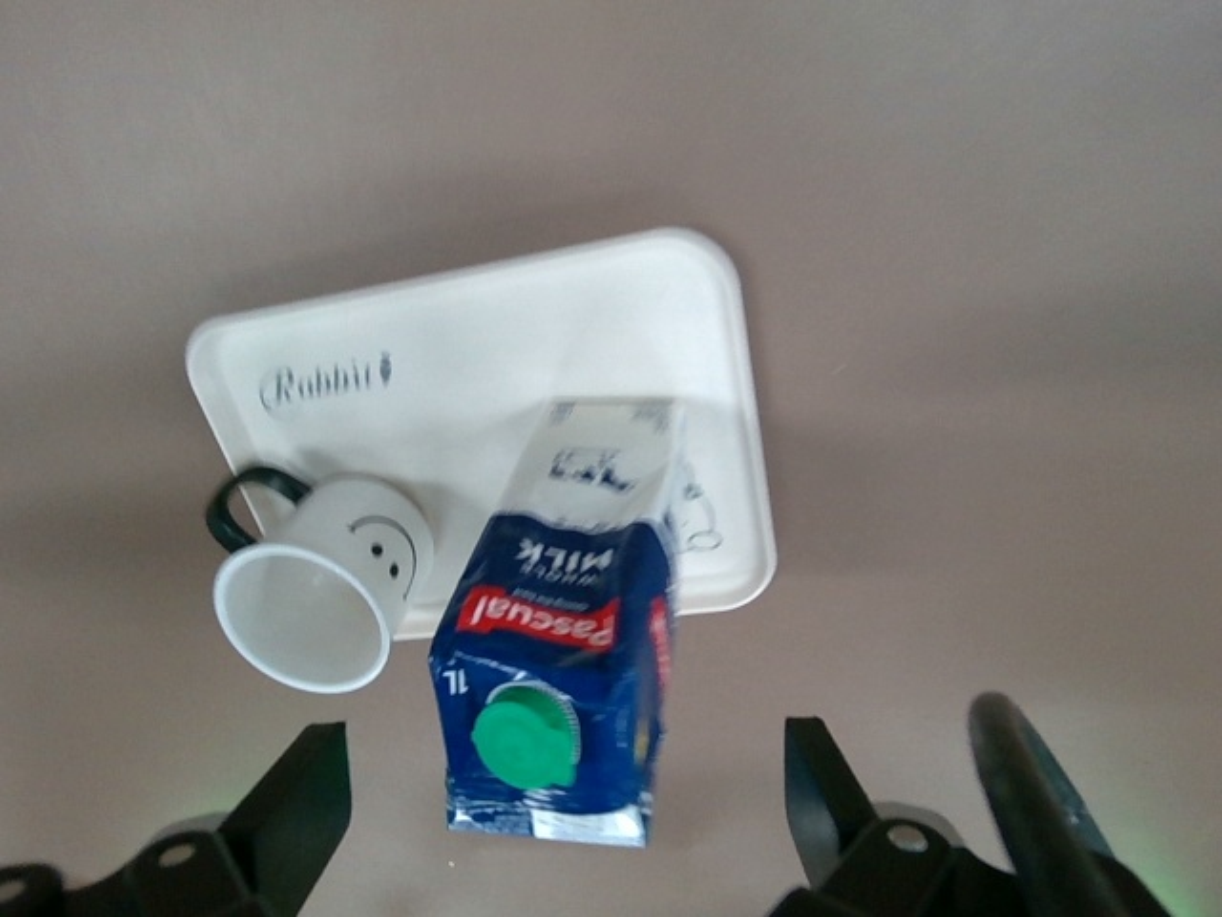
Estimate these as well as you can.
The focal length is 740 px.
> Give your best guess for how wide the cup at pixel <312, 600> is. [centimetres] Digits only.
9.9
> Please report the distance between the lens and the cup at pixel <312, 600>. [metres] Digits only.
0.422
